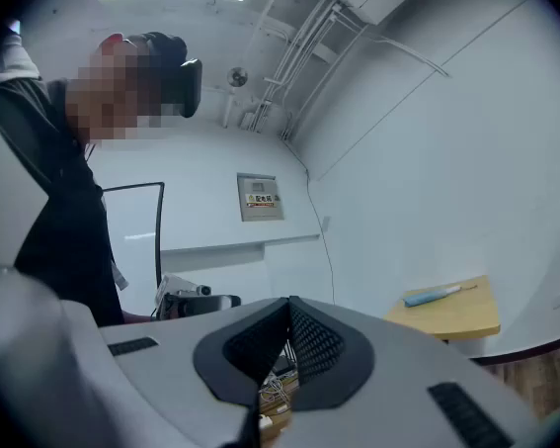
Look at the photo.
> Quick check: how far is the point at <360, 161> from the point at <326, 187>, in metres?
My estimate is 0.482 m.
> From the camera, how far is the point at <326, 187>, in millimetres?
Maybe 1607 mm.
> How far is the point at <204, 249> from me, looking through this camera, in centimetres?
It's roughly 118.4 cm from the lens.
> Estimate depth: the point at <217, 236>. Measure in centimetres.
I'd say 118.4 cm.
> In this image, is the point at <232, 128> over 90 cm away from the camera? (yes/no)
yes
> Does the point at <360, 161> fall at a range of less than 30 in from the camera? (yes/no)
no
